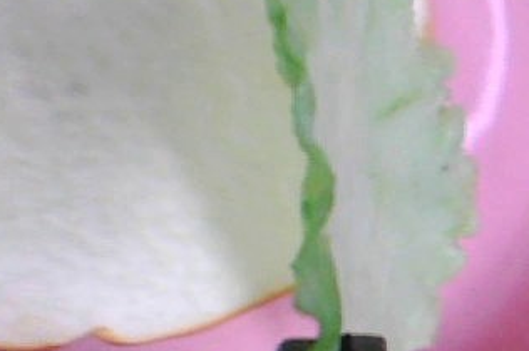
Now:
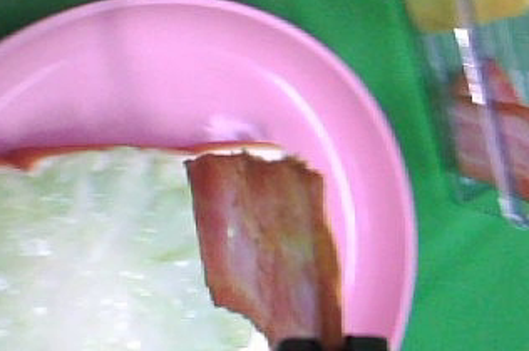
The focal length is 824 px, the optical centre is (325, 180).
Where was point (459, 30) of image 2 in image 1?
out of view
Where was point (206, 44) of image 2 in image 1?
out of view
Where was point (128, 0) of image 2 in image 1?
out of view
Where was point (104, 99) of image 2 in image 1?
out of view
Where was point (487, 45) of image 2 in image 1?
out of view
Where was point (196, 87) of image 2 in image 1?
out of view
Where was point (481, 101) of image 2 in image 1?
out of view
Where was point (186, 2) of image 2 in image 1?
out of view
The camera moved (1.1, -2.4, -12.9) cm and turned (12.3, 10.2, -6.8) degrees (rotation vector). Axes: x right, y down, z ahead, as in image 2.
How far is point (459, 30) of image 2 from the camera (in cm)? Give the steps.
Match in image 1: out of view, so can't triangulate
Estimated depth: about 35.2 cm
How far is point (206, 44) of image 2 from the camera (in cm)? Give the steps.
Match in image 1: out of view, so can't triangulate
Estimated depth: about 31.4 cm
